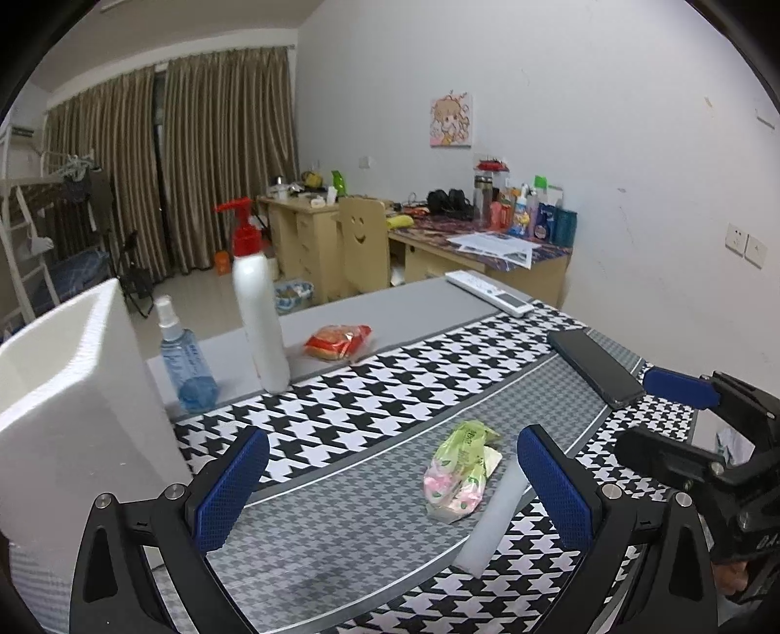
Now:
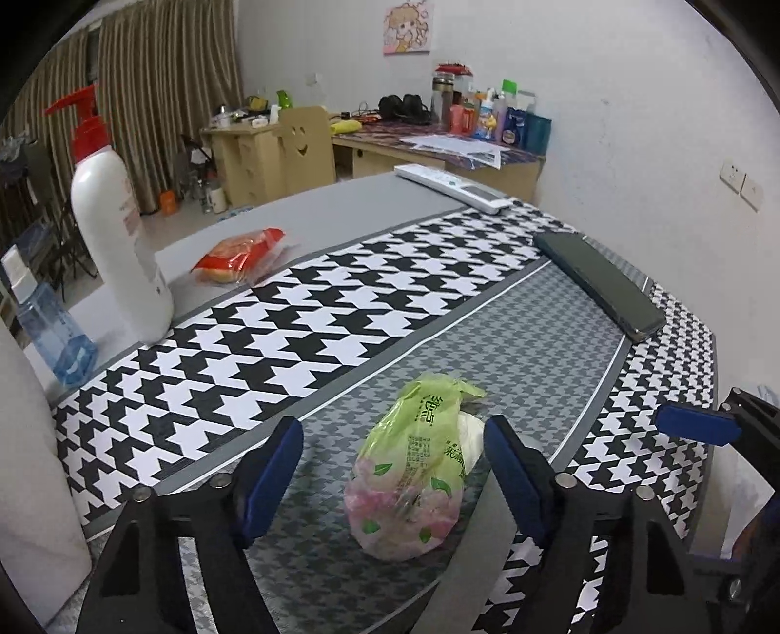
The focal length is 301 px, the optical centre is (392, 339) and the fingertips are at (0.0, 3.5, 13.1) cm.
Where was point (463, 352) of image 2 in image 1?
[489, 416]
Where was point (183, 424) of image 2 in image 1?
[309, 446]
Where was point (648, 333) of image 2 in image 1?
[626, 402]
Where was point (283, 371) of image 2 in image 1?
[379, 420]
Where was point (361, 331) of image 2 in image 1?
[427, 401]
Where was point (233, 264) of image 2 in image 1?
[337, 348]
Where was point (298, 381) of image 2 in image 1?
[389, 427]
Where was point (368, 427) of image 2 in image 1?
[432, 453]
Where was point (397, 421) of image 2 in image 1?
[454, 440]
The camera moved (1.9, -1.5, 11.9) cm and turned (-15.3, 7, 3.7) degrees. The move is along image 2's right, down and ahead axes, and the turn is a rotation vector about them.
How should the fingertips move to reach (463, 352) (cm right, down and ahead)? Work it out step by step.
In image 1: (489, 416)
Lens distortion: too large to triangulate
Depth ≈ 18.2 cm
Right of the camera = (x − centre x) × depth / focal length = (463 − 392) × 18.2 / 301 = 4.3 cm
Down from the camera = (y − centre y) × depth / focal length = (352 − 339) × 18.2 / 301 = 0.8 cm
From the fingertips = (right, down, depth) − fingertips = (4.3, 0.8, 18.2) − (0.0, 3.5, 13.1) = (4.3, -2.7, 5.1) cm
Between the fingers? no
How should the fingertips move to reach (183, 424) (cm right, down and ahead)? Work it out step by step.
In image 1: (309, 446)
Lens distortion: too large to triangulate
Depth ≈ 13.7 cm
Right of the camera ≈ -12.0 cm
Down from the camera ≈ 4.8 cm
From the fingertips = (right, down, depth) − fingertips = (-12.0, 4.8, 13.7) − (0.0, 3.5, 13.1) = (-12.0, 1.3, 0.6) cm
Between the fingers? no
